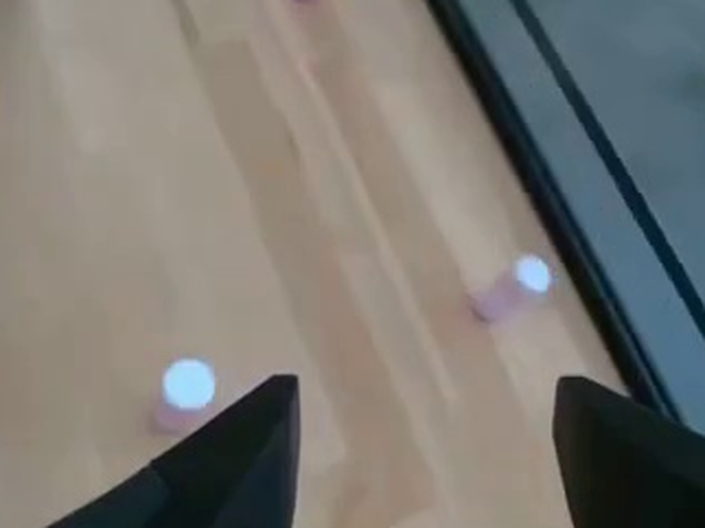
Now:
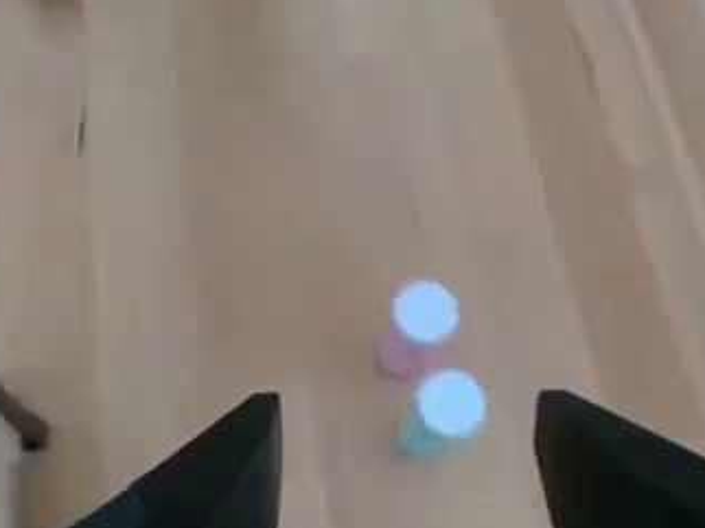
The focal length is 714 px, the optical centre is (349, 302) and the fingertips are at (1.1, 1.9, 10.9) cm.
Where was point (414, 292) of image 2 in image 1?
[177, 369]
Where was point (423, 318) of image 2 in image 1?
[187, 392]
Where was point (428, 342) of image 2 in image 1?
[194, 409]
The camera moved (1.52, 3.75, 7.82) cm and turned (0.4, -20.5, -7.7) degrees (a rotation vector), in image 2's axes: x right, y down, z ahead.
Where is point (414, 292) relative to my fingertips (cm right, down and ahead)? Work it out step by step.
In image 1: (177, 369)
Lens distortion: small
With the camera's turn undone = (177, 369) rotated by (-0.4, 20.5, 7.7) degrees = (428, 366)
Shift in y = 366 - 292 = 74 px
Pixels from centre = 366 - 302 = 64 px
Depth = (focal length × move down - pixels from centre × move ahead) / shift = (714 × 3.75 - 64 × 7.82) / 74 = (2677.5 - 500.48) / 74 = 2177.02 / 74 = 29.4 cm
Right of the camera = (x - centre x) × depth / focal length = (414 - 349) × 29.4 / 714 = 2.7 cm
Down from the camera = (y - centre y) × depth / focal length = (292 - 302) × 29.4 / 714 = -0.4 cm
From the fingertips = (right, down, depth) - fingertips = (2.7, -0.4, 29.4) - (1.1, 1.9, 10.9) = (1.6, -2.3, 18.5) cm
Between the fingers? no
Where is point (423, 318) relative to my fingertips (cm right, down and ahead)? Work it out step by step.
In image 1: (187, 392)
Lens distortion: small
With the camera's turn undone = (187, 392) rotated by (-0.4, 20.5, 7.7) degrees = (434, 390)
Shift in y = 390 - 318 = 72 px
Pixels from centre = 390 - 302 = 88 px
Depth = (focal length × move down - pixels from centre × move ahead) / shift = (714 × 3.75 - 88 × 7.82) / 72 = (2677.5 - 688.16) / 72 = 1989.34 / 72 = 27.6 cm
Right of the camera = (x - centre x) × depth / focal length = (423 - 349) × 27.6 / 714 = 2.9 cm
Down from the camera = (y - centre y) × depth / focal length = (318 - 302) × 27.6 / 714 = 0.6 cm
From the fingertips = (right, down, depth) - fingertips = (2.9, 0.6, 27.6) - (1.1, 1.9, 10.9) = (1.8, -1.3, 16.7) cm
Between the fingers? no
